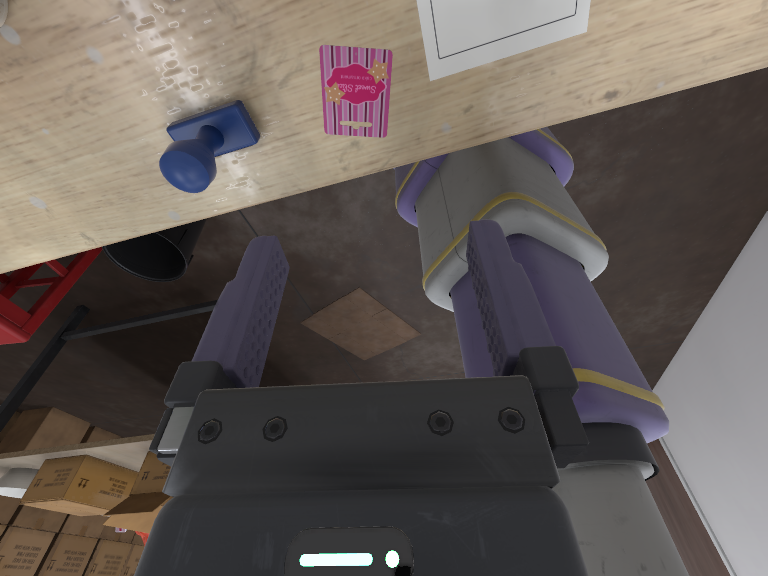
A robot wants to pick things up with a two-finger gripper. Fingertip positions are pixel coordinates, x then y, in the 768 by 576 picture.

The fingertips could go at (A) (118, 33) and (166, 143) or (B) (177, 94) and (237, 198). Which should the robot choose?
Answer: B

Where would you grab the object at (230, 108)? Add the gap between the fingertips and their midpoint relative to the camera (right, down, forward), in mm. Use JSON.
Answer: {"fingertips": [[170, 117], [220, 187]], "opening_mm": 52, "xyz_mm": [-130, -92, 239]}

